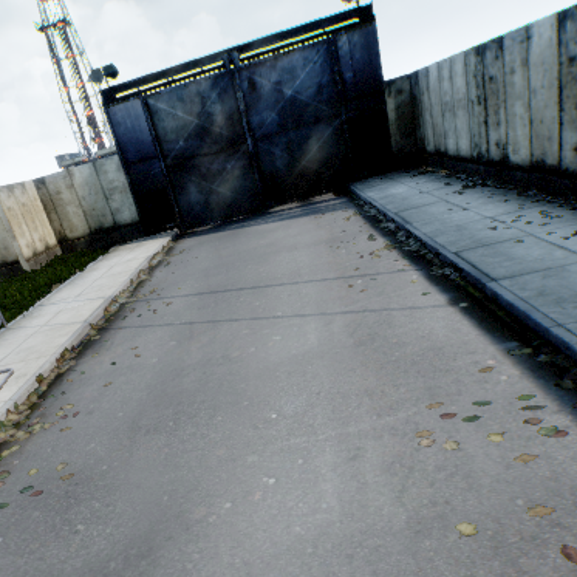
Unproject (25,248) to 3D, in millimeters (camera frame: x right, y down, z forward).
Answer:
(-10752, -1615, 19460)

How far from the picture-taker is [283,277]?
449 inches

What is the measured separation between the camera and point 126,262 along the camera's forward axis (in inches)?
683

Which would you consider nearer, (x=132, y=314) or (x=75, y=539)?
(x=75, y=539)

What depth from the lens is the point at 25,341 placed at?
1063 cm

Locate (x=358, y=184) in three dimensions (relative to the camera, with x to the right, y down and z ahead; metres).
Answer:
(2.67, -4.03, 21.13)

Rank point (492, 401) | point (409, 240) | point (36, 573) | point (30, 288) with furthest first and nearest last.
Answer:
1. point (30, 288)
2. point (409, 240)
3. point (492, 401)
4. point (36, 573)

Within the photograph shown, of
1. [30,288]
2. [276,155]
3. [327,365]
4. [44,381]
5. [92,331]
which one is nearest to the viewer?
[327,365]

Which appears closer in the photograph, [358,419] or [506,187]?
[358,419]

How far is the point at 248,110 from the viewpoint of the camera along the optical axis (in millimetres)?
21350

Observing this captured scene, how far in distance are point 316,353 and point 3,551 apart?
15.1 feet

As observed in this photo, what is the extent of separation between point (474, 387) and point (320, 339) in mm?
2616

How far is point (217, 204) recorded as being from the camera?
22.3 meters

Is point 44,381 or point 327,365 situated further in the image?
point 44,381

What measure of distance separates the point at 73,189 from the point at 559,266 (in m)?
19.8

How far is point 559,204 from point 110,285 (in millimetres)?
11209

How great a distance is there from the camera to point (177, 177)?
21.9 m

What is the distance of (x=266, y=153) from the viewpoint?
21.8 metres

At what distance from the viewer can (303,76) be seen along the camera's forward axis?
2106cm

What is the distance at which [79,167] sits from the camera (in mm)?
21517

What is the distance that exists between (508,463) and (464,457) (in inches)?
13.5

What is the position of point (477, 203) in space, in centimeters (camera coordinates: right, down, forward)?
(446, -195, 1293)

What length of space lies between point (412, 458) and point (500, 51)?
11.7 meters
